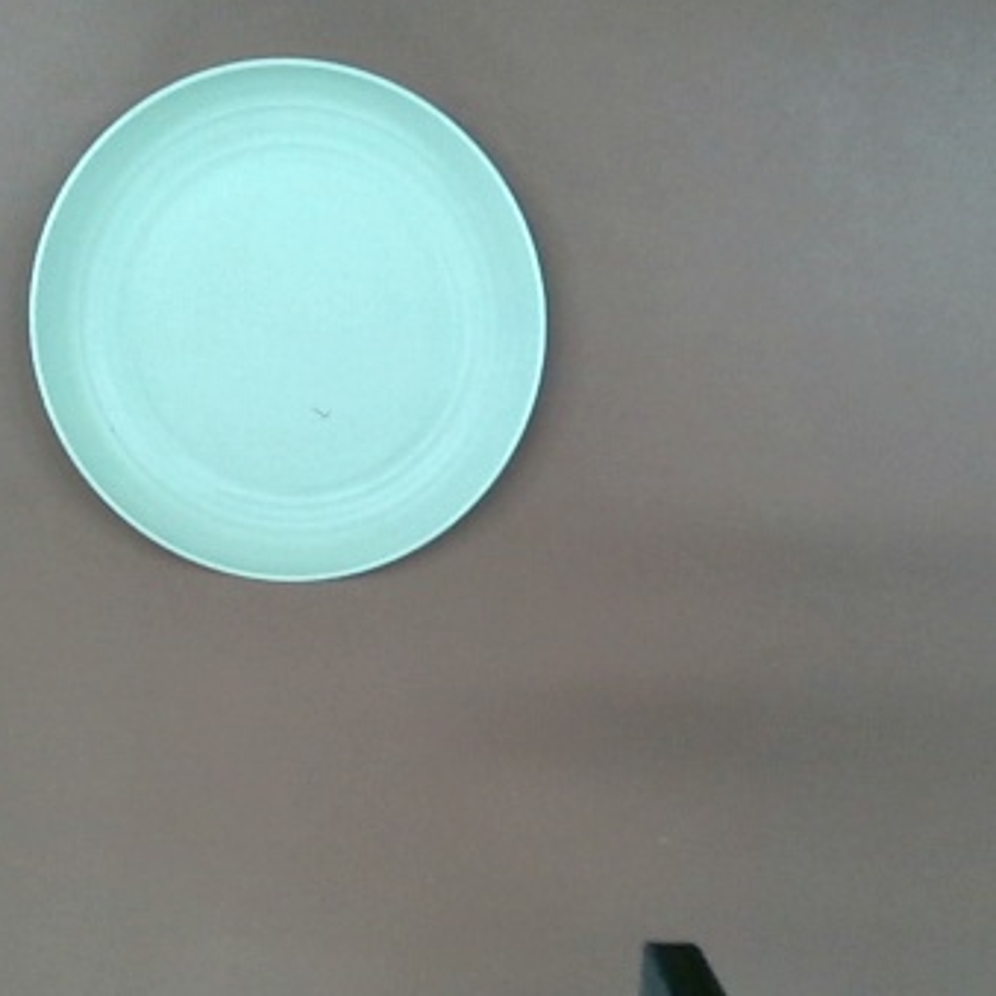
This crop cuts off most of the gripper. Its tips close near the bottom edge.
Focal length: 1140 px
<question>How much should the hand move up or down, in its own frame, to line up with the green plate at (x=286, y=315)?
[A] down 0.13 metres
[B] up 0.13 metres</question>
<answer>B</answer>
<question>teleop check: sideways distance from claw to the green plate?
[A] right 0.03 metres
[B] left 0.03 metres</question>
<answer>B</answer>
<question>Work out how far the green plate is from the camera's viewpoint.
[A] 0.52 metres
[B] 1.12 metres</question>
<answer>A</answer>
